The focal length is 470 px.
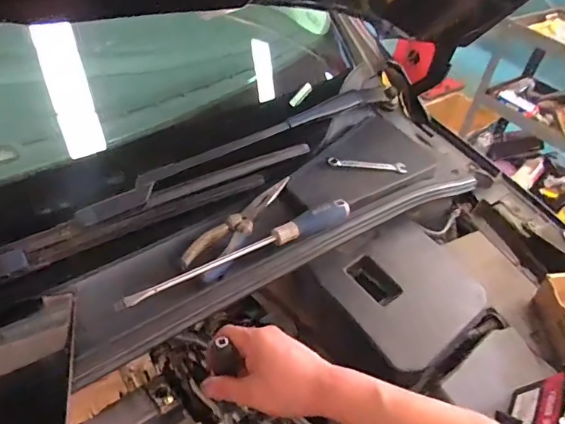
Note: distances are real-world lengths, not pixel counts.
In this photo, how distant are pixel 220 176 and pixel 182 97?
0.580ft

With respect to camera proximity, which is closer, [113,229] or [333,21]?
[113,229]

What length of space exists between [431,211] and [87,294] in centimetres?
60.2

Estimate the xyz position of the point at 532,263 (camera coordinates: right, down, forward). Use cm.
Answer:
(46.5, 9.5, 86.7)

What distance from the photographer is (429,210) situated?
854mm

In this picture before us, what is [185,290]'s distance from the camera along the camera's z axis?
21.38 inches

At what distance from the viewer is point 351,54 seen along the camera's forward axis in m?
1.002

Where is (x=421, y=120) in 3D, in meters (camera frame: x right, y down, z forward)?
(0.301, -0.199, 1.011)

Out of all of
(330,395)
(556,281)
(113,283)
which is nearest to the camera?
(330,395)

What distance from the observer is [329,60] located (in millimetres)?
1041

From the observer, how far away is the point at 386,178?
74.2 cm

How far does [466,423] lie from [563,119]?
208.8cm

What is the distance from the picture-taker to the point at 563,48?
207.6cm

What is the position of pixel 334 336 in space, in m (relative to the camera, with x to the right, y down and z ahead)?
(0.078, 0.188, 0.703)

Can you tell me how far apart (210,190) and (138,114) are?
8.00 inches

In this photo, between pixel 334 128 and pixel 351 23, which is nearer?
pixel 334 128

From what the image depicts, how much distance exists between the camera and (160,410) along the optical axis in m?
0.612

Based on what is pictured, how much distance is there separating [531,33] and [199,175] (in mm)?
2210

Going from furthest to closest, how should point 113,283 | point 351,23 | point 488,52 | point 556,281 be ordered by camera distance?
1. point 488,52
2. point 351,23
3. point 556,281
4. point 113,283

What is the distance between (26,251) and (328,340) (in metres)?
0.444

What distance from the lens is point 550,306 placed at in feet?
2.371

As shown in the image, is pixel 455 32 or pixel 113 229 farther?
pixel 455 32

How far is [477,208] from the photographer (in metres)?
0.905
